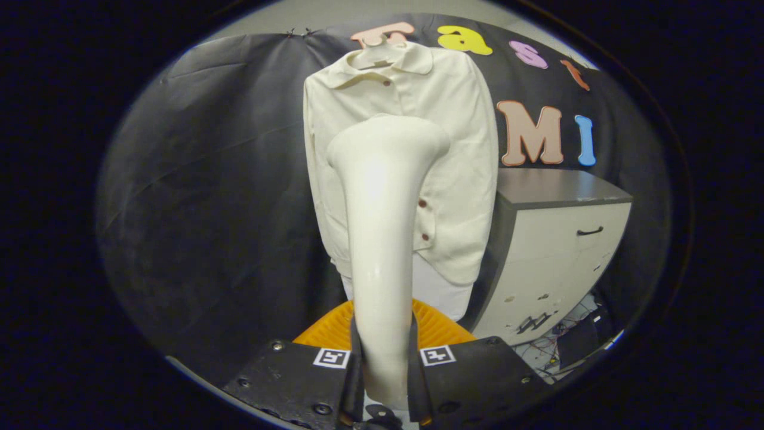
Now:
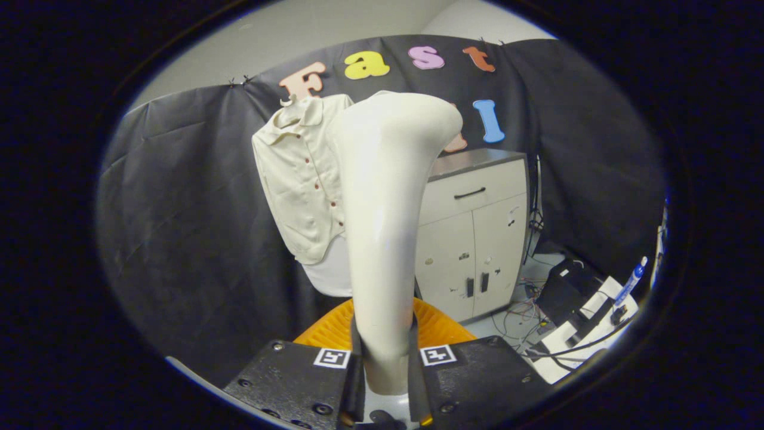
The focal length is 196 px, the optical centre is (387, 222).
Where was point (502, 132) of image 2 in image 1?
[594, 157]
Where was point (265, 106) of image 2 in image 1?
[326, 58]
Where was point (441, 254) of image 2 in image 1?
[525, 293]
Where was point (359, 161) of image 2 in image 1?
moved
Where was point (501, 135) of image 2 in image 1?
[593, 160]
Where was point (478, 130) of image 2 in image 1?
[575, 148]
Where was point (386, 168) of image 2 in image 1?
moved
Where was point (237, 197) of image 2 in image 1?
[265, 160]
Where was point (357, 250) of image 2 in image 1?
moved
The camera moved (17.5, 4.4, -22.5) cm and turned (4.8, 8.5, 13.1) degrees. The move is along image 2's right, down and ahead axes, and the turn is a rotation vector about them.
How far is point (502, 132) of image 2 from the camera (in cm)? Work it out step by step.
Match in image 1: (594, 157)
Lens distortion: too large to triangulate
Depth: about 85.2 cm
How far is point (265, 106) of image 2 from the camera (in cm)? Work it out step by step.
Match in image 1: (326, 58)
Lens distortion: too large to triangulate
Depth: about 71.9 cm
